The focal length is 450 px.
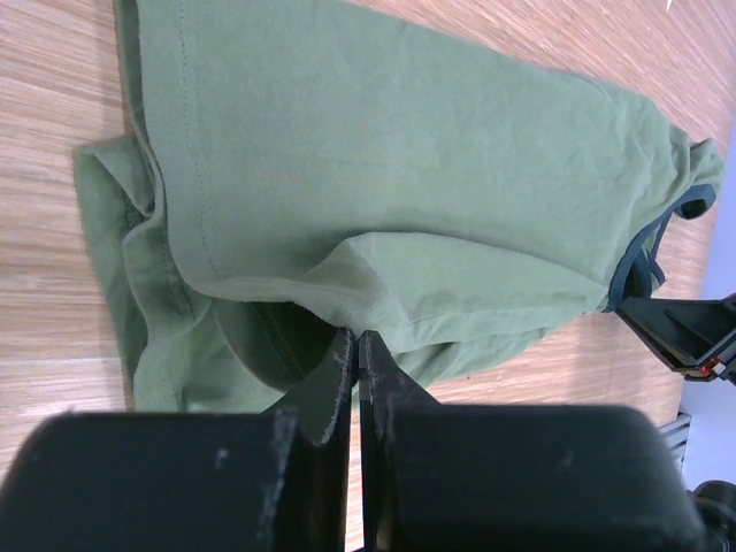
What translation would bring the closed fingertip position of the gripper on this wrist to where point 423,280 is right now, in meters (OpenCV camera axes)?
(0.034, -0.017, 0.107)

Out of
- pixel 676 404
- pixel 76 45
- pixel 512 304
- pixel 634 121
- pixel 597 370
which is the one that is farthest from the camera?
pixel 676 404

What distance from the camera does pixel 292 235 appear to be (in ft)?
0.719

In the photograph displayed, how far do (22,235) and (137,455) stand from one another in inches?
6.87

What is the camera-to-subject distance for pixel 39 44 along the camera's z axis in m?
0.159

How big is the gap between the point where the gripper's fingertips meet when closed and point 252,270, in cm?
8.1

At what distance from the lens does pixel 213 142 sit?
0.193 m

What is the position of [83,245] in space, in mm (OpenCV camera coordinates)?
(-112, -13, 176)

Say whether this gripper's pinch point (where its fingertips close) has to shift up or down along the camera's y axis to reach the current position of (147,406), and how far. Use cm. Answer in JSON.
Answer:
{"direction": "down", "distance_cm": 3.7}

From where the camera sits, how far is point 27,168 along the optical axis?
0.162 meters

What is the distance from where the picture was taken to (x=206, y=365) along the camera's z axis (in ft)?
0.685

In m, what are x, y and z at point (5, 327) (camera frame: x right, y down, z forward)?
(-0.134, 0.018, 0.164)

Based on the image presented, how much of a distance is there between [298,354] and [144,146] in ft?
0.366

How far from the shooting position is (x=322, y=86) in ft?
0.712

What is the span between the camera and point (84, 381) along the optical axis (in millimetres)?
183

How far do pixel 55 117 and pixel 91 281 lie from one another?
6.2cm

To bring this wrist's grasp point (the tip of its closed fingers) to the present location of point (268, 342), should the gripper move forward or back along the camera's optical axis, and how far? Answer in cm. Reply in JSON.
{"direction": "forward", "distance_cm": 6.4}

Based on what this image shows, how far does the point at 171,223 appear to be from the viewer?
0.186m

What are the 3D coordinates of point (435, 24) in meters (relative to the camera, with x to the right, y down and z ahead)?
(0.041, -0.156, 0.275)

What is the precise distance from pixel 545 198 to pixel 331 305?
0.227 meters

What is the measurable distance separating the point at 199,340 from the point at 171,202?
6.3cm

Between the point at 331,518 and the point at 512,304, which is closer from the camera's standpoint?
the point at 331,518

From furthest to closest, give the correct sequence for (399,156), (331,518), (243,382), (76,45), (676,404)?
(676,404) > (399,156) > (243,382) > (76,45) > (331,518)

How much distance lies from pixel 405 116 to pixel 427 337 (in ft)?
0.417

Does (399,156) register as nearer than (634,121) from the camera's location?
Yes

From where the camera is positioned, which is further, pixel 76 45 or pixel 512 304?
pixel 512 304

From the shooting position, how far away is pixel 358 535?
0.083 m
